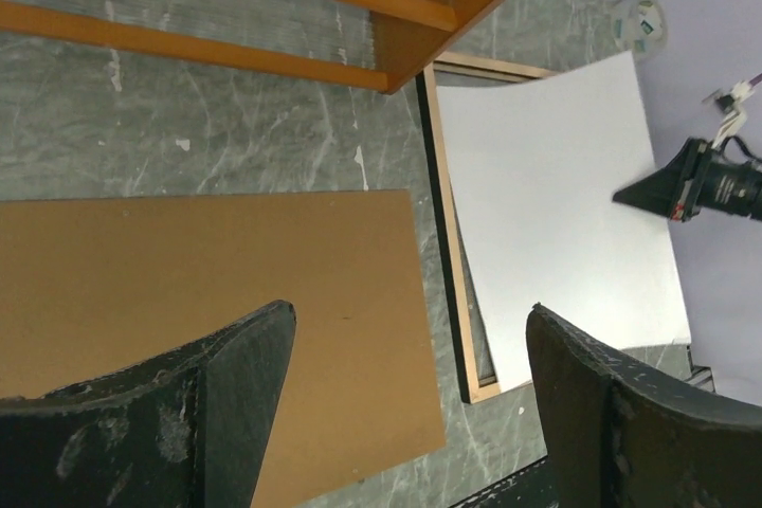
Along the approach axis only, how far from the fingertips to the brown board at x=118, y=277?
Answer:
146 mm
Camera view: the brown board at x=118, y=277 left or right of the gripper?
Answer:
left
